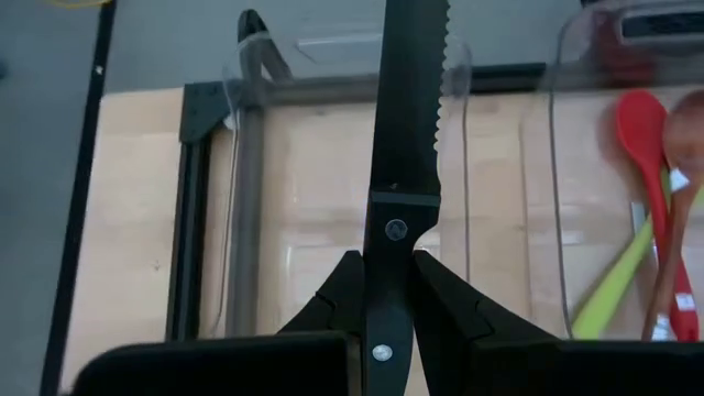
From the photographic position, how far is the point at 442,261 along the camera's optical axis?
30.4cm

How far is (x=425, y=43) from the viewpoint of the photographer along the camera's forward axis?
0.093 metres

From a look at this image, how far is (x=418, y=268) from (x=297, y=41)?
275 millimetres

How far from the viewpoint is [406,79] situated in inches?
3.70

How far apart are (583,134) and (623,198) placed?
2.41 inches

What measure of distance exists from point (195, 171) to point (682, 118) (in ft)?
1.343

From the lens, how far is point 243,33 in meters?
0.316

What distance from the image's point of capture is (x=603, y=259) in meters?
0.284

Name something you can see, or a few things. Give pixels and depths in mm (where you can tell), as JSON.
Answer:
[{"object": "clear bin", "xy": [329, 165]}, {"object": "serrated blade", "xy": [413, 89], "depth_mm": 94}]

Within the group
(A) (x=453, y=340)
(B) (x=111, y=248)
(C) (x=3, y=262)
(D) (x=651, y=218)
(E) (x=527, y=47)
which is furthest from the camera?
(C) (x=3, y=262)

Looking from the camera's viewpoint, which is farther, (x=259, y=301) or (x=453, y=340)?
(x=259, y=301)

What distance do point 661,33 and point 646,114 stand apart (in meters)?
0.066

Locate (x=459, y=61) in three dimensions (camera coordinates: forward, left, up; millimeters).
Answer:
(311, -92, 123)

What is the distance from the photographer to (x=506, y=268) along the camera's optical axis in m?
0.295

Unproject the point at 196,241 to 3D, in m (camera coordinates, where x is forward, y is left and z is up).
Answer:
(0.324, 0.145, -0.036)

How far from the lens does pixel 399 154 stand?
3.75 inches

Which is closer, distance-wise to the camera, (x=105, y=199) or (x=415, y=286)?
(x=415, y=286)

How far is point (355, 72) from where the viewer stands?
12.59 inches
